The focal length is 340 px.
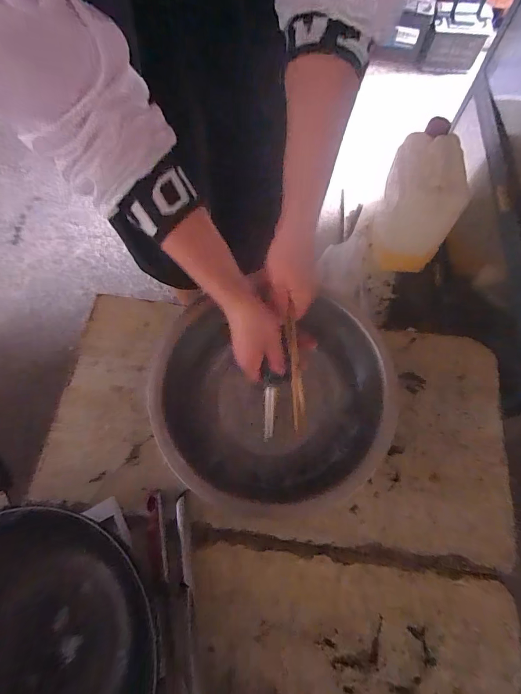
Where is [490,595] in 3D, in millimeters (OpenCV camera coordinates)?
(301, 325, 451)

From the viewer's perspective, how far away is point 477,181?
955 millimetres

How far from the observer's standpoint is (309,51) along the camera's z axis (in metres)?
0.32

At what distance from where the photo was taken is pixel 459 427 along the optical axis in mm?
520

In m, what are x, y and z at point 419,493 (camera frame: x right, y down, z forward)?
(0.229, 0.211, 0.496)

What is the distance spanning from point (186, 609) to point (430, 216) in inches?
39.86

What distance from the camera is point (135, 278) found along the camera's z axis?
120.8cm

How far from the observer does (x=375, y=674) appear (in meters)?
0.43

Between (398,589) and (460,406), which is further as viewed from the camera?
(460,406)

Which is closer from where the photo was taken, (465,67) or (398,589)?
(398,589)

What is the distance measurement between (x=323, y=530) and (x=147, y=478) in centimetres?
26.1

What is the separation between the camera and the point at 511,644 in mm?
433

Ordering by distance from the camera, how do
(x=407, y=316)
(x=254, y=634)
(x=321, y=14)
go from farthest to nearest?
(x=407, y=316)
(x=254, y=634)
(x=321, y=14)

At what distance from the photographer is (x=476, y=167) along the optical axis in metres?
0.96

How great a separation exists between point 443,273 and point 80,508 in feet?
3.54

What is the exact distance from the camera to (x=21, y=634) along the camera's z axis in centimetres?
42.1

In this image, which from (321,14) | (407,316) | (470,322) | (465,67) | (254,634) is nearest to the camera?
(321,14)

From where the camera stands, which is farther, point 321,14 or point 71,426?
point 71,426

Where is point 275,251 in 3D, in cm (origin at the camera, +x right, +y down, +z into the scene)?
(1.7, -10.5, 37.9)

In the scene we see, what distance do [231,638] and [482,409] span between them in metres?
0.47

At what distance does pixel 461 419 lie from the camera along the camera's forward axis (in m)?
0.53

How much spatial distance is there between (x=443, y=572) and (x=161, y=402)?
43.8cm

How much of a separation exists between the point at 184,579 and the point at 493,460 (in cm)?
45.7
